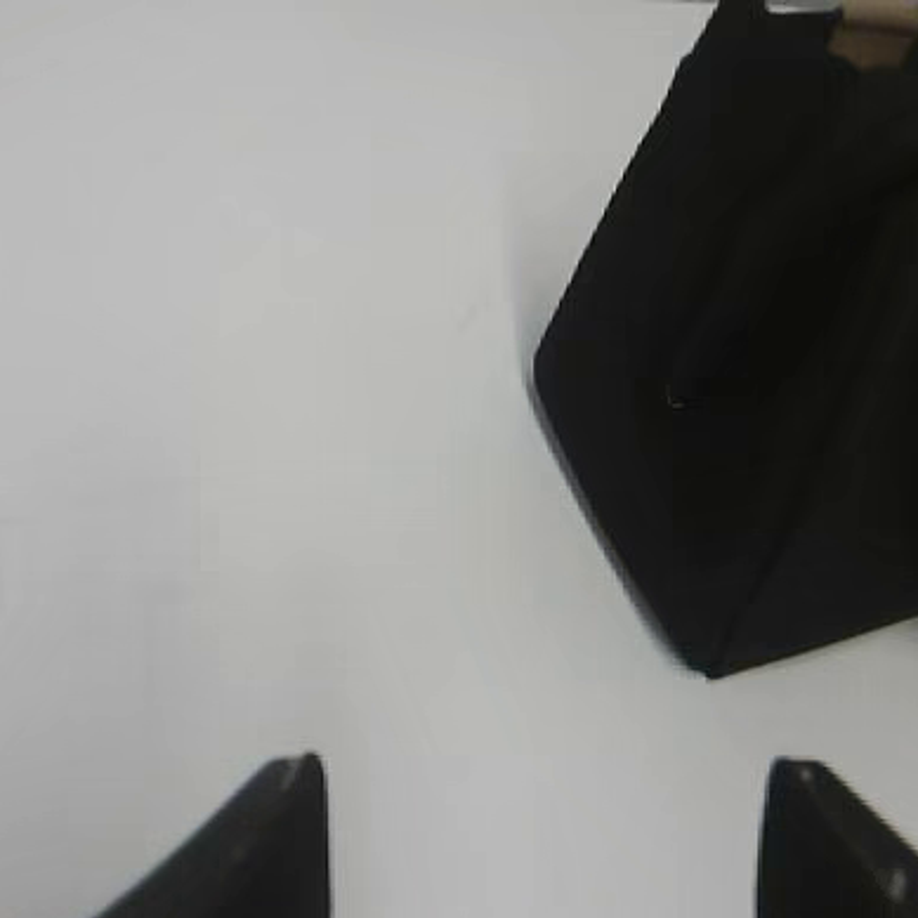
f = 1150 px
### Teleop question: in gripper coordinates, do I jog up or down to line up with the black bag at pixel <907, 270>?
up

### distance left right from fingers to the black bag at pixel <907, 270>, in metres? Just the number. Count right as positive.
0.099

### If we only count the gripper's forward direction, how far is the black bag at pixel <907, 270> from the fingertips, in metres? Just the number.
0.218

